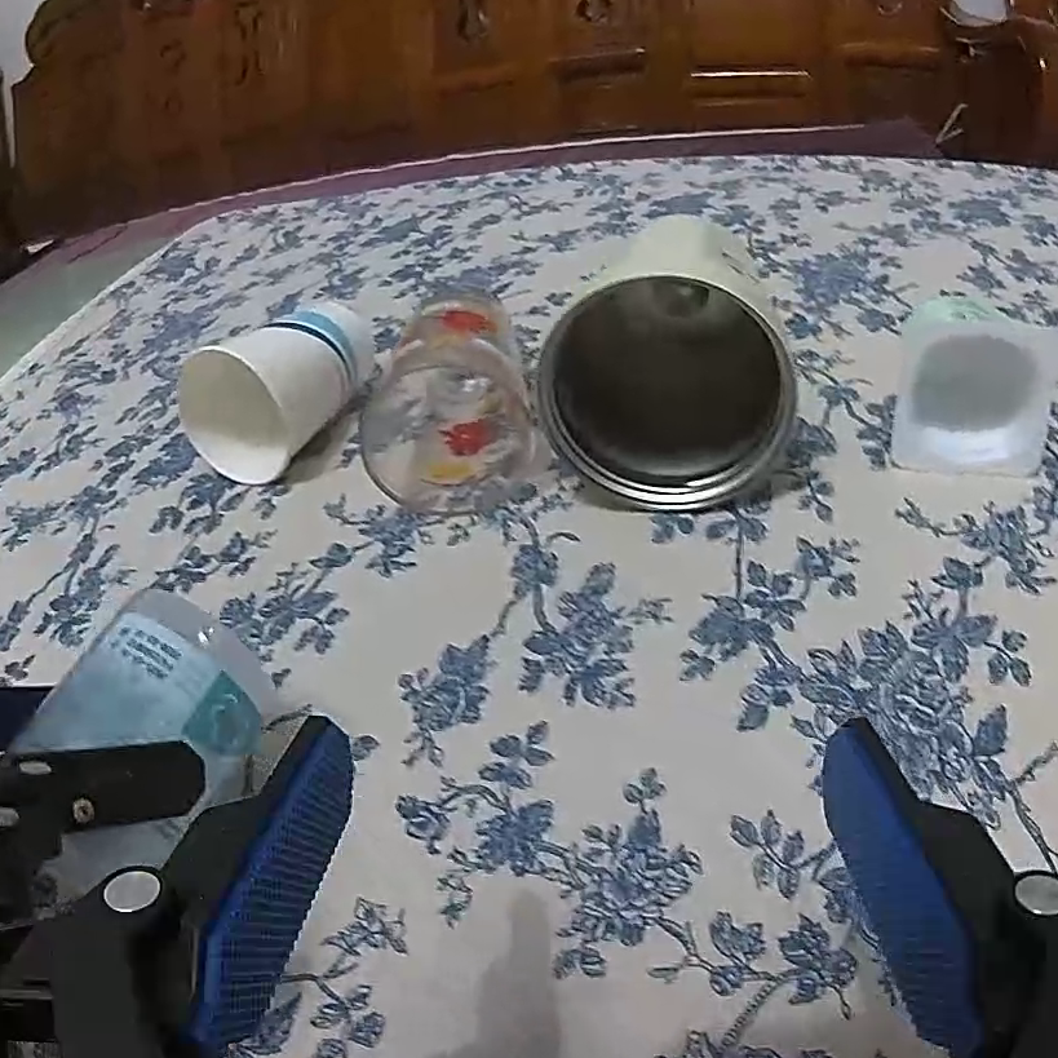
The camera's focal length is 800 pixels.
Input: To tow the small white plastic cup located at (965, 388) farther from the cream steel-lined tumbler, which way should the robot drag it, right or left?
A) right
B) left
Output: A)
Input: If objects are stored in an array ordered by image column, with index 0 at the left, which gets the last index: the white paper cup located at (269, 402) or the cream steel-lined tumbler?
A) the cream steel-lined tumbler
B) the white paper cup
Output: A)
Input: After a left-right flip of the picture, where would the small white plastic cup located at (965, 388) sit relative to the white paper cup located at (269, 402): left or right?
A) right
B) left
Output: B)
